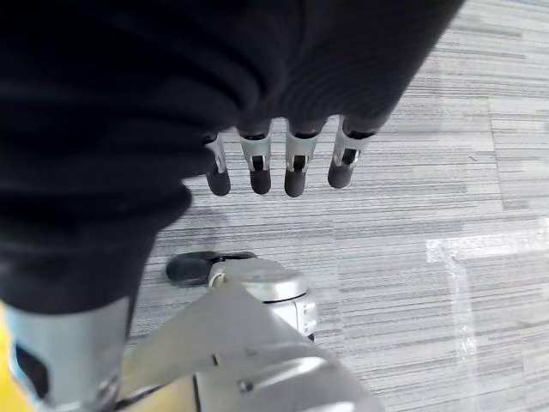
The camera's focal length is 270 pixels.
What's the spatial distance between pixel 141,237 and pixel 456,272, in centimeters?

77.1 cm

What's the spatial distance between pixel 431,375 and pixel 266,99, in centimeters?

76.2 cm

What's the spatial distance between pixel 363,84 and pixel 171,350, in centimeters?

14.5 cm

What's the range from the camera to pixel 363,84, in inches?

2.7 in

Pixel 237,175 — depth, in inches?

22.5 in

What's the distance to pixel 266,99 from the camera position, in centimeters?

6.7 cm

